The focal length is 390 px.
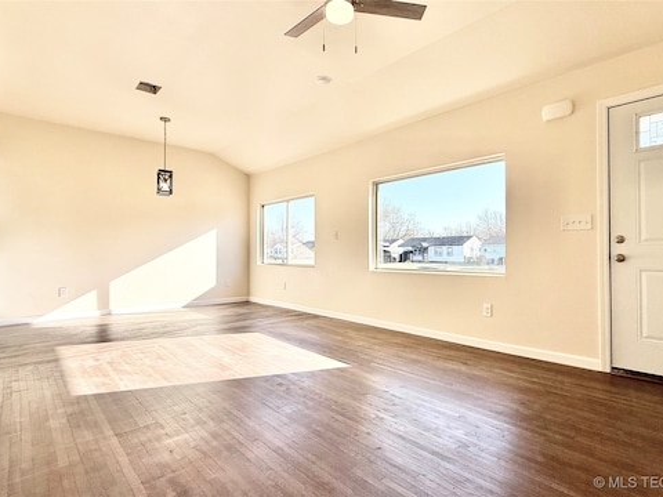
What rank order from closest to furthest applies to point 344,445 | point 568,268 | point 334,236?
point 344,445 < point 568,268 < point 334,236

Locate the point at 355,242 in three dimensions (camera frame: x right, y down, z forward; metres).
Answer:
(0.36, -0.09, 5.52)

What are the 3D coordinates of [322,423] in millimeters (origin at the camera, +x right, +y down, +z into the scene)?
(-44, 1015, 2266)

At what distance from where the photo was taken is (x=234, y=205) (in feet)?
26.0

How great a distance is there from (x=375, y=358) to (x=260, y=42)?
10.3 feet

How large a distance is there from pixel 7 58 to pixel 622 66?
5.79 m

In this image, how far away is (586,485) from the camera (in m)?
1.54

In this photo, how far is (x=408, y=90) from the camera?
4120mm

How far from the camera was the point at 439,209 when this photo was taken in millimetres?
4515

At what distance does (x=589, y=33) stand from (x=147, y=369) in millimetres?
4482

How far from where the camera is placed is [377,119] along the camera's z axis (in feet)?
15.7

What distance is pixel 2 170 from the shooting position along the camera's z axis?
19.0 ft

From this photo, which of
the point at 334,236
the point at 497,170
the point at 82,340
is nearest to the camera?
the point at 497,170

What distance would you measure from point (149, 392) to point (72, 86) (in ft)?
13.0

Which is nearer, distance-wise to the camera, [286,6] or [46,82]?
[286,6]

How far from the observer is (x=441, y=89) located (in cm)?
391

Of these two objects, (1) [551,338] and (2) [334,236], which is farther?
(2) [334,236]

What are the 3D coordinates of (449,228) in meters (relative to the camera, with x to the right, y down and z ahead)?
(1.38, -0.23, 4.40)

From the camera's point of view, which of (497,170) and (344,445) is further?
(497,170)

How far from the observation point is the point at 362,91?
444 centimetres

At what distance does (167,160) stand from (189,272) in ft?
6.64

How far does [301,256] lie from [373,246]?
1910 mm

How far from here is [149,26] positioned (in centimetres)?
355
